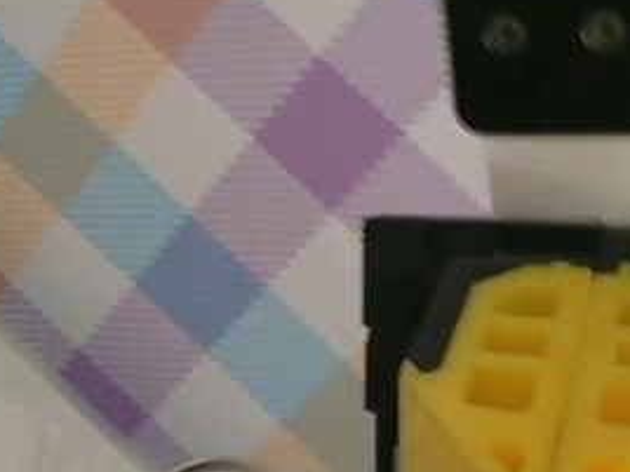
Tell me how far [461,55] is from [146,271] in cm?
65.4

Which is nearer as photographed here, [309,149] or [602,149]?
[602,149]

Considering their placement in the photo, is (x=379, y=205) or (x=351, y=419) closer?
(x=379, y=205)

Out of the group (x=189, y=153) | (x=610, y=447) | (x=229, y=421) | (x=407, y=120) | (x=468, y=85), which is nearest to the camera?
(x=610, y=447)

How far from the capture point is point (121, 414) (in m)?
0.850

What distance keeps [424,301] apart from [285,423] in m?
0.626

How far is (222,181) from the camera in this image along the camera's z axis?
75.6 centimetres

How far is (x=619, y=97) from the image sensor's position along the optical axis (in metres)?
0.168

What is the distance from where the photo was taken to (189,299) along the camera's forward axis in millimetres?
796

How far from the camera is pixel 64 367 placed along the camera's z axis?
0.855m

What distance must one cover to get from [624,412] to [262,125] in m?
0.618

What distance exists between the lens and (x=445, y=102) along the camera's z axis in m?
0.677

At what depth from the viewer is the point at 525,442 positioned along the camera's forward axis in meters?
0.122

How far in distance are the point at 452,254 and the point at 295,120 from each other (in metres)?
0.544

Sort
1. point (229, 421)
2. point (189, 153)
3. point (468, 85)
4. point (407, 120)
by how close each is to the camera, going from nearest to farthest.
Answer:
point (468, 85) → point (407, 120) → point (189, 153) → point (229, 421)

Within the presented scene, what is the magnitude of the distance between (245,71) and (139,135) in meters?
0.110

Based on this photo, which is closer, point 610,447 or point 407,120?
point 610,447

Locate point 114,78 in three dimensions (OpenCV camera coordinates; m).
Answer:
(-0.164, -0.129, 0.761)

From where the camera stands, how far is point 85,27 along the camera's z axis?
0.756m

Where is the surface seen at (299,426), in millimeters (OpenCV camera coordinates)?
(-12, 161, 794)

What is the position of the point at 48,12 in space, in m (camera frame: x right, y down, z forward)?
(-0.218, -0.184, 0.763)

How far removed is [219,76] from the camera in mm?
730

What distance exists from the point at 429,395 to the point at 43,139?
28.25 inches
